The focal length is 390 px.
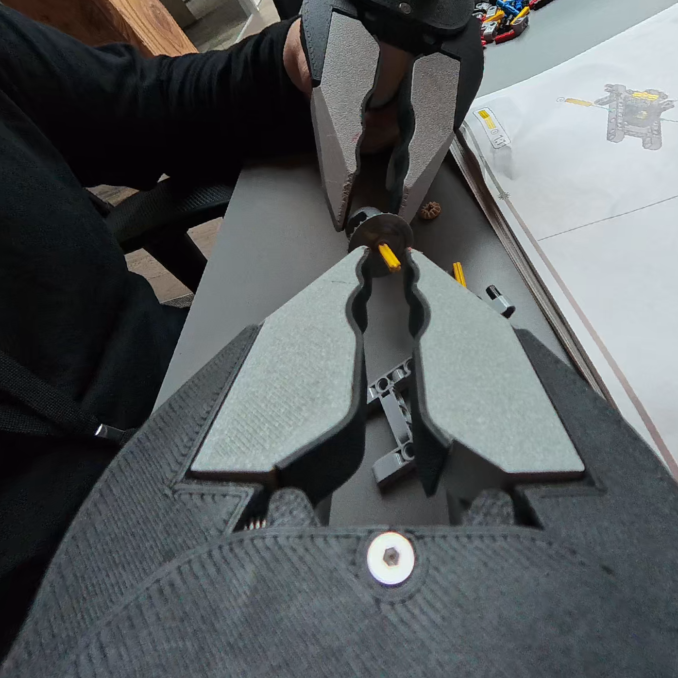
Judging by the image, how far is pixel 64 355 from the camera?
0.280 metres

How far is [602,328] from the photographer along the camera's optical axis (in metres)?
0.134

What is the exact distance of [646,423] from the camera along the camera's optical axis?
0.114m

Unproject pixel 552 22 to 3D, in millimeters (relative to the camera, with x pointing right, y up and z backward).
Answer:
(166, 246, -255)

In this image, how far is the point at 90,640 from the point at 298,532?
24 mm

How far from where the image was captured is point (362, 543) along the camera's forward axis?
55 mm

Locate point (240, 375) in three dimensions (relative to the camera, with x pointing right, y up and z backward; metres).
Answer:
(-0.020, -0.007, -0.087)

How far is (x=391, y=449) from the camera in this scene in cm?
17.5

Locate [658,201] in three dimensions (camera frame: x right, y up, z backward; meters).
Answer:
(0.144, 0.062, -0.152)

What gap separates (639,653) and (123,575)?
0.206 feet

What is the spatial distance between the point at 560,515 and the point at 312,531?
0.120ft

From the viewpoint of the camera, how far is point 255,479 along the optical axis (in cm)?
6.9

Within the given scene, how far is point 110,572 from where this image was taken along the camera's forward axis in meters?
0.061

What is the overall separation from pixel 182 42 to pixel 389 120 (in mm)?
895

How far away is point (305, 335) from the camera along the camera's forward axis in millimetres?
95

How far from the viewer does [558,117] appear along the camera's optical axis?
205 millimetres
